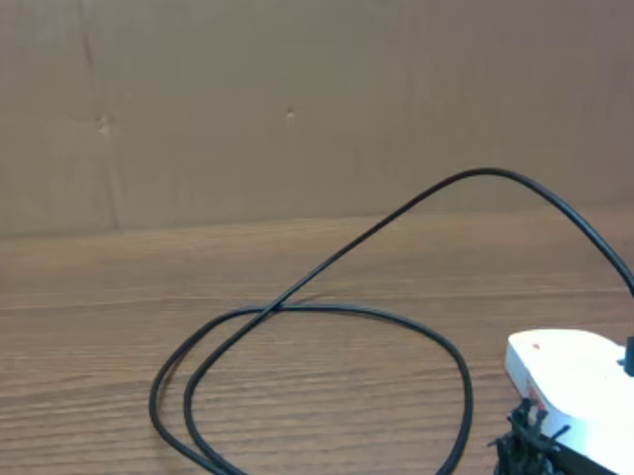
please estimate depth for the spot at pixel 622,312 0.473 m
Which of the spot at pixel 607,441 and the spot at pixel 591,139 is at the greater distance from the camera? the spot at pixel 591,139
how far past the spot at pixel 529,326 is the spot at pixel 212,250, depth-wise 0.126 m
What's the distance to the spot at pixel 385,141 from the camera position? 0.616 m
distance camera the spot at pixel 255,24 0.561 m
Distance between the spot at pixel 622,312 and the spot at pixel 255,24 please 0.388 m
